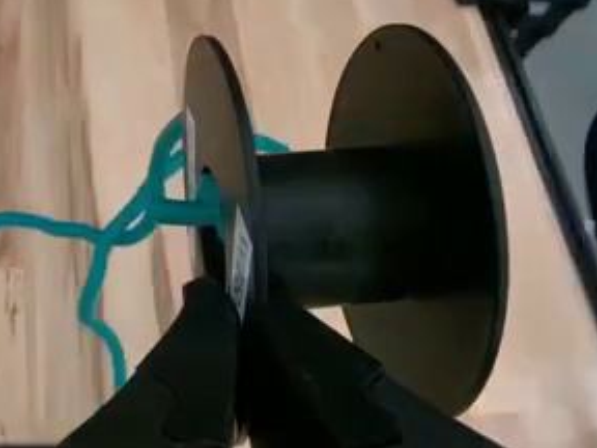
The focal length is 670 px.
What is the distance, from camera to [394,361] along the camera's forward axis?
0.410 feet

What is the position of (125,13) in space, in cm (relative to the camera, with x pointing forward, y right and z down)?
(38.2, -10.2, -12.5)

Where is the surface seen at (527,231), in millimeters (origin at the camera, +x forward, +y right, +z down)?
(432, 131, 4)

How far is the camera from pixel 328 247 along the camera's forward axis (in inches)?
4.45

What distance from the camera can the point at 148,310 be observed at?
318 millimetres

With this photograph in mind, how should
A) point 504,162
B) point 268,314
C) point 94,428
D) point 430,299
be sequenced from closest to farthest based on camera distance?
1. point 94,428
2. point 268,314
3. point 430,299
4. point 504,162

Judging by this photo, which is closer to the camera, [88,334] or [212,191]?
[212,191]

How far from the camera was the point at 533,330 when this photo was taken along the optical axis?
1.327 ft

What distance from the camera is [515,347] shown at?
39.5 cm

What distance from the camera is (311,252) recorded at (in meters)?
0.113

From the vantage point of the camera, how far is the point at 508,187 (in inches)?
17.40

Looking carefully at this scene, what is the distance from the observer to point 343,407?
0.068 meters

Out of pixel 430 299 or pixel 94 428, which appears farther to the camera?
pixel 430 299

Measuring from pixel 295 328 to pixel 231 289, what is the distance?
0.069ft

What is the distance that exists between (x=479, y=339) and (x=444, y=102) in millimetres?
36

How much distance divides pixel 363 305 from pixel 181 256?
212 millimetres

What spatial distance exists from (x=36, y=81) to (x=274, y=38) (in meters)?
0.152
